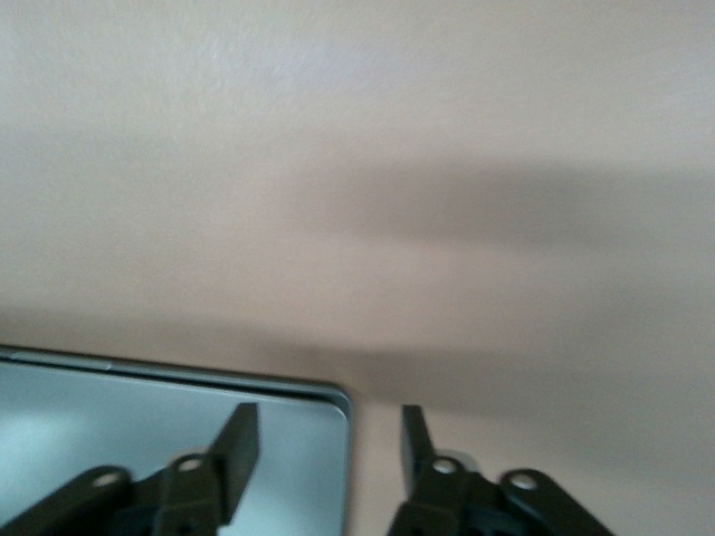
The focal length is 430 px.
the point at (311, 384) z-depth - 0.215 metres.
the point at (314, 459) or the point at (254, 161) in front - The point at (254, 161).
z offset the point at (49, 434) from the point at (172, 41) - 0.057 metres.
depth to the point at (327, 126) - 0.181 metres.
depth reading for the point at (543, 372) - 0.206 metres.
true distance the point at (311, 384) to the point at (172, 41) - 0.165 metres.
